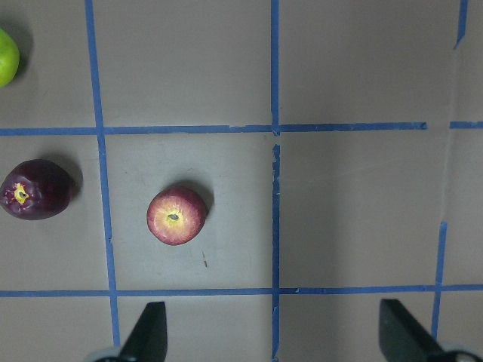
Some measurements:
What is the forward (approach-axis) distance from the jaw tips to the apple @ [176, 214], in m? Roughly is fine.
0.27 metres forward.
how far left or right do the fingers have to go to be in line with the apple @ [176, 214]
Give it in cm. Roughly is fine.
It comes to 10 centimetres to the left.
